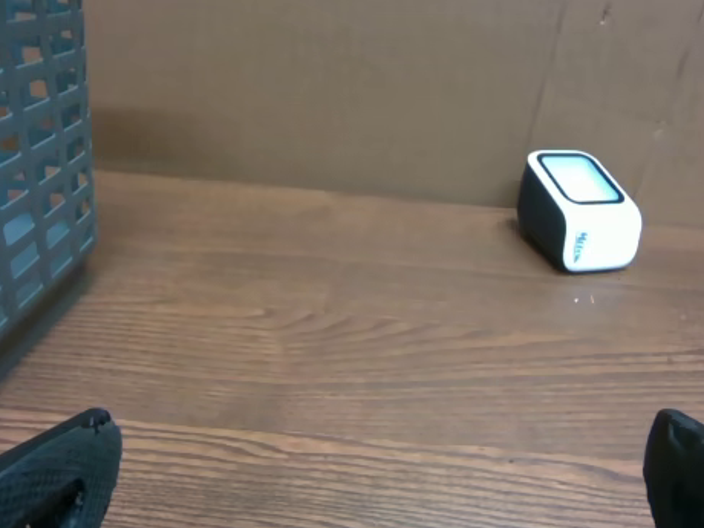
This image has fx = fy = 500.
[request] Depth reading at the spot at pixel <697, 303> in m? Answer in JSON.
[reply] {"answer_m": 0.453}
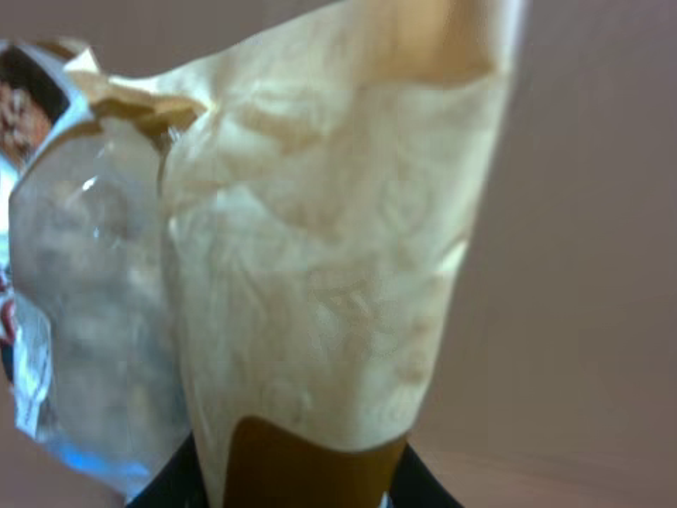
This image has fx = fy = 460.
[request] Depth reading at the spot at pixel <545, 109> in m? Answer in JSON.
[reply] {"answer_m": 0.255}
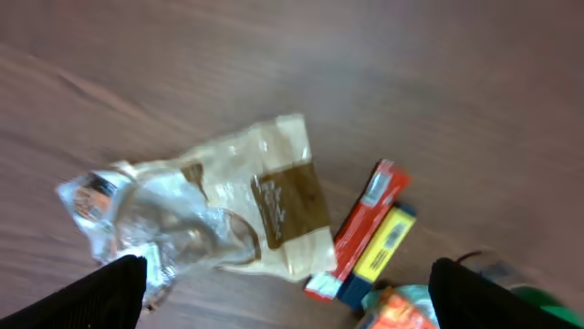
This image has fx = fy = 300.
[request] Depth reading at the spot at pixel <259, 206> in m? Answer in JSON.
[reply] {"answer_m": 0.267}
